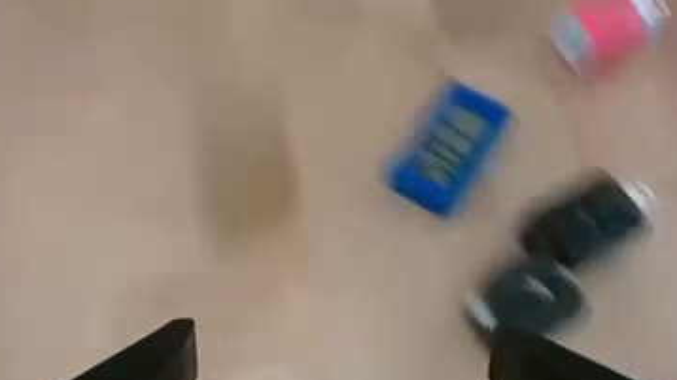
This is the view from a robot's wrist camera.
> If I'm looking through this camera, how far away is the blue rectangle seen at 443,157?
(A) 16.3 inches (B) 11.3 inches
B
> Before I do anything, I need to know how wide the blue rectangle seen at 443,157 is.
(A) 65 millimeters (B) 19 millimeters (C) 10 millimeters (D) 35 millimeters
D
